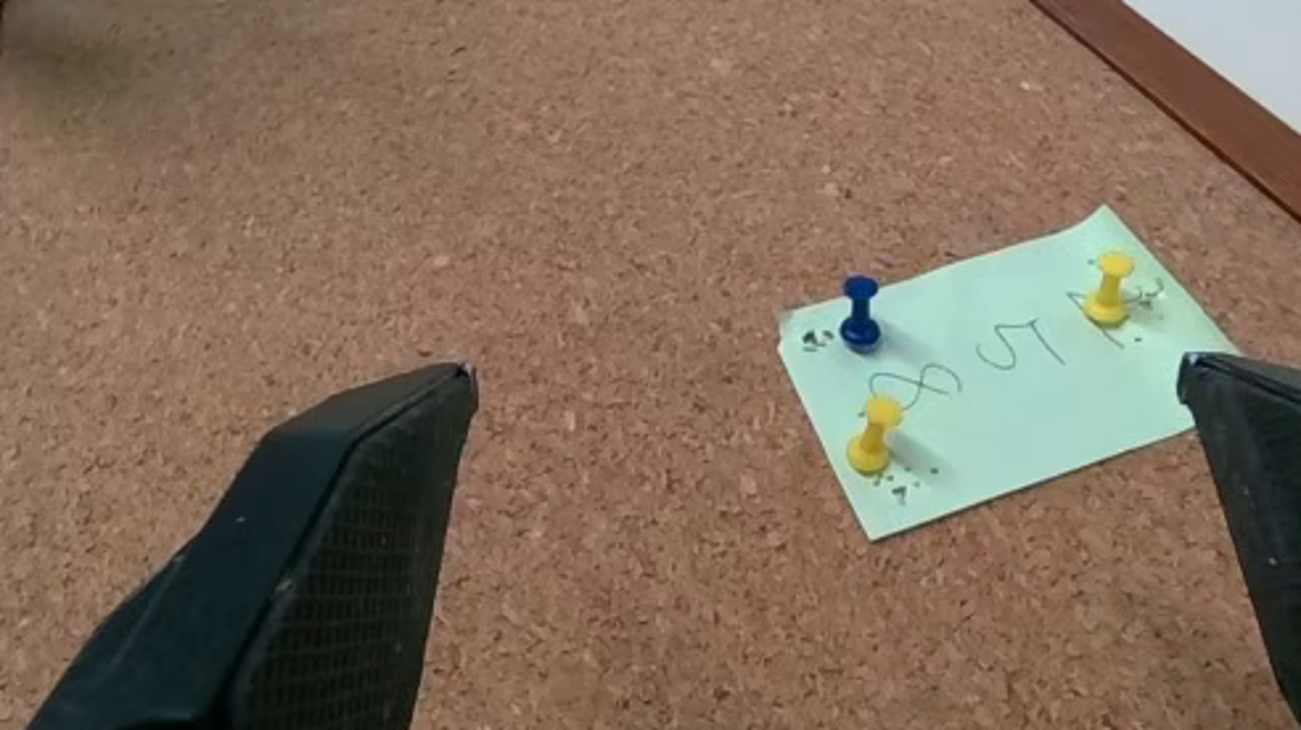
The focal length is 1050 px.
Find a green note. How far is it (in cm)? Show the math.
Pixel: (1016, 366)
Edges: (815, 433), (1195, 299)
Size in the image = √((1195 − 815)² + (433 − 299)²) = 403 px
Real size ≈ 7.8 cm
Depth = focal length × real size / size in the image = 1050 × 7.8 / 403 = 20.3 cm
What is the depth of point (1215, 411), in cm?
9.6
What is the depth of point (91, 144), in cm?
25.6
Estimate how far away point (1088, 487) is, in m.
0.17
